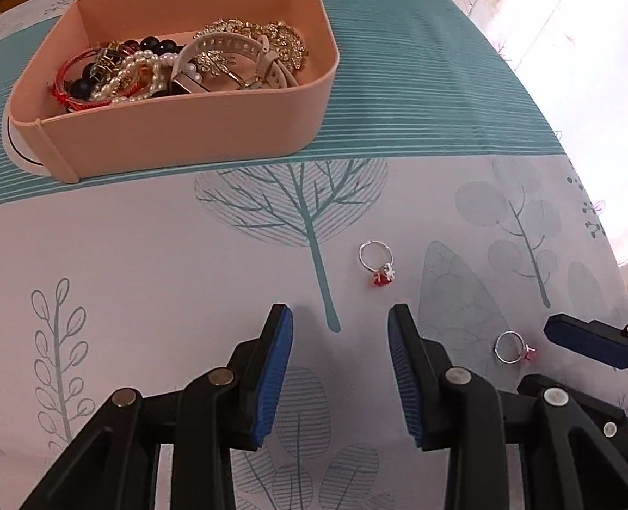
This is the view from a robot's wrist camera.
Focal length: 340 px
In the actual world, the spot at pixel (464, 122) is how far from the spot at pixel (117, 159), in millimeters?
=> 205 millimeters
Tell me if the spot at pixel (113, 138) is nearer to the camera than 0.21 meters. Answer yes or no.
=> yes
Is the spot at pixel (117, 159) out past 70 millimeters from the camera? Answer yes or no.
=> yes
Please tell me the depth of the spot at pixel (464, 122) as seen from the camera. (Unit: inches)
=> 7.5 inches
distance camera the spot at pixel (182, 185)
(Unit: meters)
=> 0.151 meters
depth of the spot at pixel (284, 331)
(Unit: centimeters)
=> 10.8 centimeters
